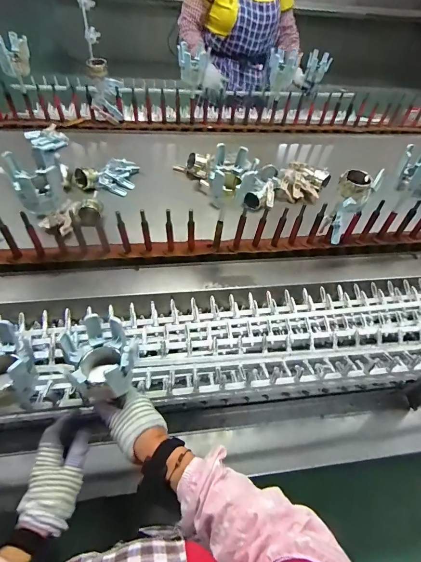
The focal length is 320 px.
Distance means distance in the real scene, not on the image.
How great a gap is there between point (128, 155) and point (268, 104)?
1.883 ft

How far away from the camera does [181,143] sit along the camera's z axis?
4.097 ft

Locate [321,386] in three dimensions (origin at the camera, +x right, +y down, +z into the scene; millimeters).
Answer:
(243, 233, 696)

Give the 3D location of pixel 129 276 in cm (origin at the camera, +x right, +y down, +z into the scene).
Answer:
(-24.1, -1.4, 94.4)

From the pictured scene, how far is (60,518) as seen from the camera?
0.42 m

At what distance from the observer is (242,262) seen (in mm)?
869

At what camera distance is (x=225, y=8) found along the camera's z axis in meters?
1.36

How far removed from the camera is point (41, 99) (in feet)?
3.62

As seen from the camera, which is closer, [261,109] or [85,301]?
[85,301]

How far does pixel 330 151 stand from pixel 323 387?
3.580 ft

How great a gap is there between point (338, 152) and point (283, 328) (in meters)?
1.02

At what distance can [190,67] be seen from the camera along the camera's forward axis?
3.325 ft

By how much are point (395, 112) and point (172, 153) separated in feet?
3.02

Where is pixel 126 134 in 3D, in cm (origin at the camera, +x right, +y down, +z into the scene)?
(-31.9, -56.0, 120.7)

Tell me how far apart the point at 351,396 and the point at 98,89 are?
1.23 metres

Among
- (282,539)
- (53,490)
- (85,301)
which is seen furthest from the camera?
(85,301)

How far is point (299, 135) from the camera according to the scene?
4.297 ft

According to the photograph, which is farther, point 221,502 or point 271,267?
point 271,267

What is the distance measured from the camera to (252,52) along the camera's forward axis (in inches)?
56.87

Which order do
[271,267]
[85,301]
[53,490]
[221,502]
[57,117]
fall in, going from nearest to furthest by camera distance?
[221,502] < [53,490] < [85,301] < [271,267] < [57,117]

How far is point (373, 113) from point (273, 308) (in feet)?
3.39

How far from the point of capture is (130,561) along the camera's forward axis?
26.7 centimetres
